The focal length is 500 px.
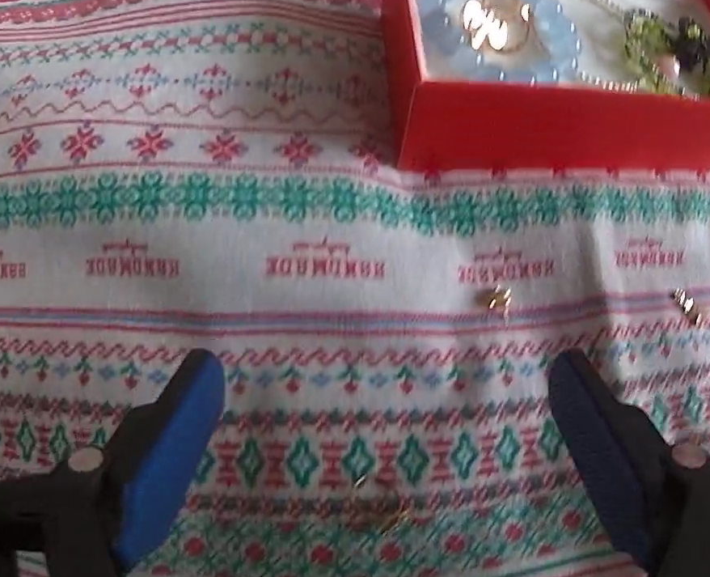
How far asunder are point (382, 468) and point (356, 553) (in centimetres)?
3.1

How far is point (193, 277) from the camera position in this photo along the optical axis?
165mm

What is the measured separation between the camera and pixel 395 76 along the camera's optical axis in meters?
0.188

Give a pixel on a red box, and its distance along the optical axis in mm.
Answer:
[574,122], 165 mm

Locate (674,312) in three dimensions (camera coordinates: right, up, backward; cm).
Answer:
(13.6, -1.4, -18.2)

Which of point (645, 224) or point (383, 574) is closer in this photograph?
point (383, 574)

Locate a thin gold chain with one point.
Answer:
(377, 506)

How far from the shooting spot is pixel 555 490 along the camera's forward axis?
160 mm

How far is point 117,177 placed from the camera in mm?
163

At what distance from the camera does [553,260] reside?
186 millimetres

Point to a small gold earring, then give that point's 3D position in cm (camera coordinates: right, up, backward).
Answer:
(498,298), at (5.3, -0.4, -18.1)

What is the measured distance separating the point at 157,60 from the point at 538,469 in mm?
222

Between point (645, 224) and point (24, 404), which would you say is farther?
point (645, 224)

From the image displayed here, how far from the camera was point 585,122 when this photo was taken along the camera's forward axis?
165 millimetres

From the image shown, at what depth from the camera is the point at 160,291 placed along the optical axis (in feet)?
0.547

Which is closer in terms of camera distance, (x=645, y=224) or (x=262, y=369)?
(x=262, y=369)

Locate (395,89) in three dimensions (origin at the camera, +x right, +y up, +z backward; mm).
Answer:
(16, 80, -188)

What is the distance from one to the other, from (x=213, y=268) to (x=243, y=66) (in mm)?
88

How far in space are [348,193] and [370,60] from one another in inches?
2.91

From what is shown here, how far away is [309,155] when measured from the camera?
18.4 cm
